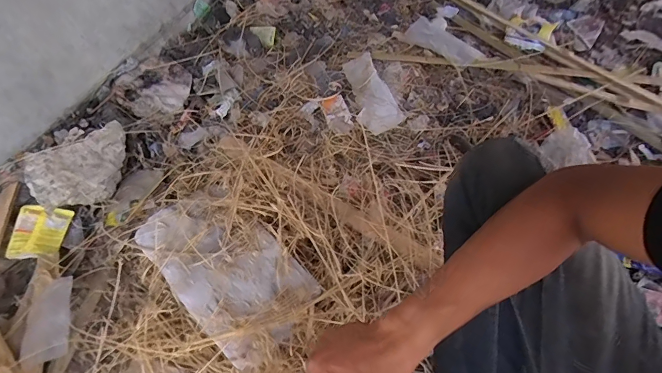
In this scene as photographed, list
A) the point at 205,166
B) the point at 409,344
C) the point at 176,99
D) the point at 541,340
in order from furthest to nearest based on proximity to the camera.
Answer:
the point at 176,99, the point at 205,166, the point at 541,340, the point at 409,344

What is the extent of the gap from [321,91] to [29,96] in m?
0.708

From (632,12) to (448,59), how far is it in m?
0.548

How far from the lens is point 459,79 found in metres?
1.052

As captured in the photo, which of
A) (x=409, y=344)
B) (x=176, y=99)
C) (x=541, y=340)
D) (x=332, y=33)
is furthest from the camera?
(x=332, y=33)

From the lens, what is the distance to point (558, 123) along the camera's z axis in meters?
0.934

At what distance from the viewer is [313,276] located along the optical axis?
29.48 inches

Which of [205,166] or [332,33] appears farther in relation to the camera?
[332,33]

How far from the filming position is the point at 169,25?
3.945 feet

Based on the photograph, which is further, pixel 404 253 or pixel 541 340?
pixel 404 253

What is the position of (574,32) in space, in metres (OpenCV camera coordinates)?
(0.690, -0.436, 1.102)

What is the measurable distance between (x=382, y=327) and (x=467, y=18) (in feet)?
3.582

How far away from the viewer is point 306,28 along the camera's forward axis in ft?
4.205

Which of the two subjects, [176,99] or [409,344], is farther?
[176,99]

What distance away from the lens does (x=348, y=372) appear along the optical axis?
1.240 feet

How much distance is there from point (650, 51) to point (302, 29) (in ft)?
3.245

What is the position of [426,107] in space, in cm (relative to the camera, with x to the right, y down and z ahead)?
(24.9, -20.6, 101.8)

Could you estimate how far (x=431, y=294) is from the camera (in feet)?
1.303

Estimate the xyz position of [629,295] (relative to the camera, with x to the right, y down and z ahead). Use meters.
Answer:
(0.332, 0.121, 0.433)

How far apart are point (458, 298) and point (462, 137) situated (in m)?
0.627

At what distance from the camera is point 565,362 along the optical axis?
425mm

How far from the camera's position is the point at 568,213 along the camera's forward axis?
380 millimetres

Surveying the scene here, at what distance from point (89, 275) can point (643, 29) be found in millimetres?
1516
